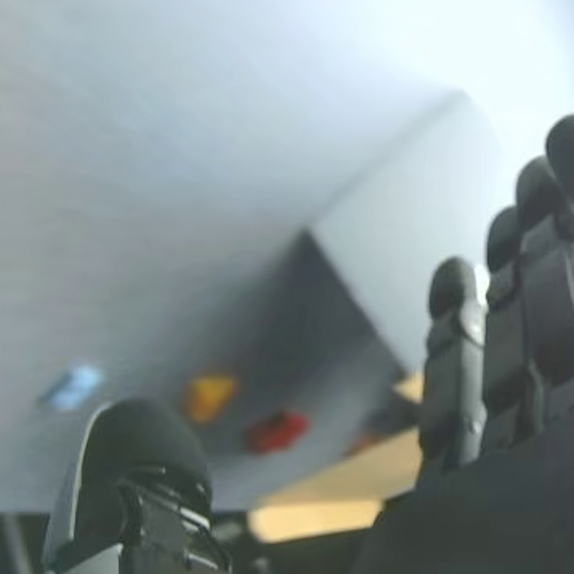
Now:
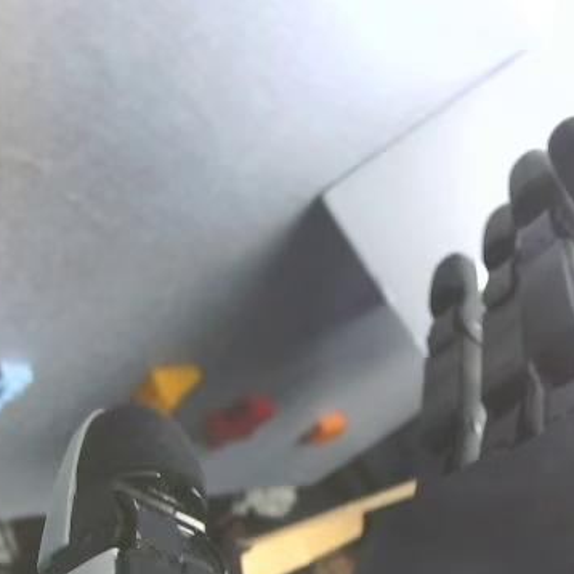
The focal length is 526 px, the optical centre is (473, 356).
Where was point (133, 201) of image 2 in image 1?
[159, 236]
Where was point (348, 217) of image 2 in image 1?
[327, 239]
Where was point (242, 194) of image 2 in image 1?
[242, 228]
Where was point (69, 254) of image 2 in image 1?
[117, 279]
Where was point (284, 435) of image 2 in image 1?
[324, 451]
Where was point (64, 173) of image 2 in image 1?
[107, 218]
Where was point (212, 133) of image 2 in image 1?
[210, 182]
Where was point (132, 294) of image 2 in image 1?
[168, 312]
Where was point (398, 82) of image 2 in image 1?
[352, 130]
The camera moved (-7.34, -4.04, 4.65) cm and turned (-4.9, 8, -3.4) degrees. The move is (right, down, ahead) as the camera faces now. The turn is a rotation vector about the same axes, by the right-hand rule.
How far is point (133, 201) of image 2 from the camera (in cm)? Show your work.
Match in image 1: (159, 236)
Lens distortion: small
With the camera's turn undone = (159, 236) rotated by (4.9, -8, 3.4) degrees = (49, 149)
Shift in x = 49 - 133 = -84 px
Pixels from centre = 49 - 473 = -424 px
Depth = (focal length * move right - pixels from centre * move ahead) / shift = (526 * (-7.34) - (-424) * 4.65) / (-84) = (-3860.84 - (-1971.6)) / (-84) = -1889.24 / (-84) = 22.5 cm
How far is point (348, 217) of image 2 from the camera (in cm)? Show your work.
Match in image 1: (327, 239)
Lens distortion: small
With the camera's turn undone = (327, 239) rotated by (4.9, -8, 3.4) degrees = (249, 172)
Shift in x = 249 - 348 = -99 px
Pixels from centre = 249 - 473 = -224 px
Depth = (focal length * move right - pixels from centre * move ahead) / shift = (526 * (-7.34) - (-224) * 4.65) / (-99) = (-3860.84 - (-1041.6)) / (-99) = -2819.24 / (-99) = 28.5 cm
